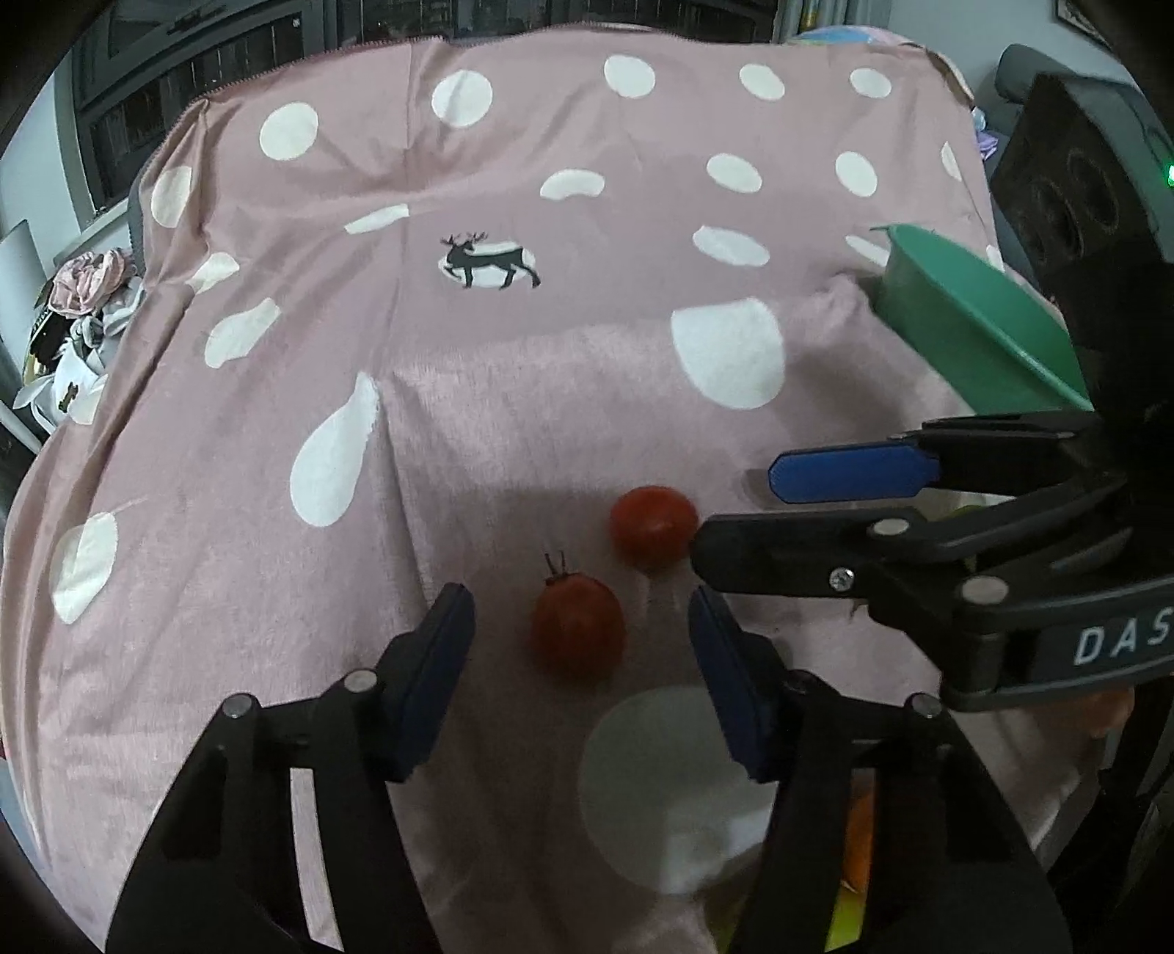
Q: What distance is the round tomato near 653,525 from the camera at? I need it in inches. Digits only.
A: 5.7
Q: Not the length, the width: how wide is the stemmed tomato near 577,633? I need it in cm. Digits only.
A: 2.8
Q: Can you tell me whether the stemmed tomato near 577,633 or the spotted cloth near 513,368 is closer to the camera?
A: stemmed tomato
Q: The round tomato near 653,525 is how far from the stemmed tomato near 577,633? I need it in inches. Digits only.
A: 1.8
